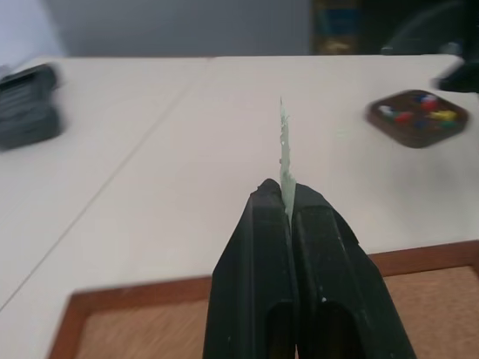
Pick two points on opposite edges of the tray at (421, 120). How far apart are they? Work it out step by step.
Real span ≈ 8.9 cm
Edge pixels: (378, 100), (452, 135)
Apparent span = √((452 - 378)² + (135 - 100)²) = 82 px
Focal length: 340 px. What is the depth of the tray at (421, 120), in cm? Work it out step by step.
Depth = focal length × real span / apparent span = 340 × 8.9 / 82 = 36.9 cm
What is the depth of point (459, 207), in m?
0.28
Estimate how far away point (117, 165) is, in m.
0.38
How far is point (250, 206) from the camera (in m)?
0.08
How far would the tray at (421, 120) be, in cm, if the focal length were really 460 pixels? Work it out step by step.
Depth = focal length × real span / apparent span = 460 × 8.9 / 82 = 49.9 cm
